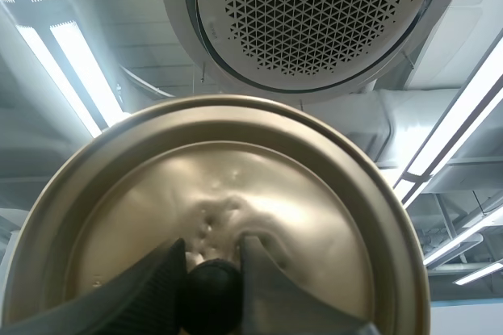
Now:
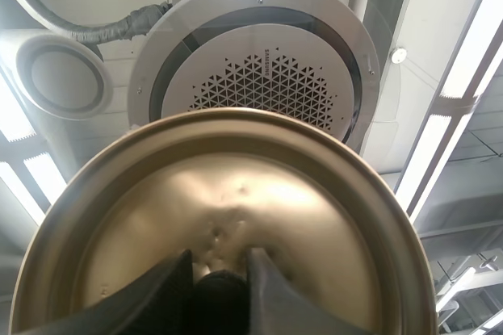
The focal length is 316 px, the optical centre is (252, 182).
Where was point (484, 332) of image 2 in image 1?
[501, 266]
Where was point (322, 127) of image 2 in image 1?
[384, 12]
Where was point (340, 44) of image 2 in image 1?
out of view
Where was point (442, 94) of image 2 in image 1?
out of view
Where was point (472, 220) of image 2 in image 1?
out of view
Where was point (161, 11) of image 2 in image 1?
out of view
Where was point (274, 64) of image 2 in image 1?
out of view
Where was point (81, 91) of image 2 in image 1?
out of view
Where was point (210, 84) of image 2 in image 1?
out of view
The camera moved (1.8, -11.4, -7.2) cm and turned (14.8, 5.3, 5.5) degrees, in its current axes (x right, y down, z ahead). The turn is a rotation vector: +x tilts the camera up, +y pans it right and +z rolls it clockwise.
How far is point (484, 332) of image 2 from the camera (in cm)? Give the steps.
Same point in image 1: (501, 266)
Lens distortion: small
With the camera's turn undone = (501, 266) rotated by (-14.8, -5.3, -5.5) degrees = (488, 327)
Disparity in y = 327 - 332 = -5 px, too small to triangulate
Depth ~ 438.7 cm
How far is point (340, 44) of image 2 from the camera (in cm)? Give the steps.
Same point in image 1: out of view, so can't triangulate
Depth ~ 121.9 cm
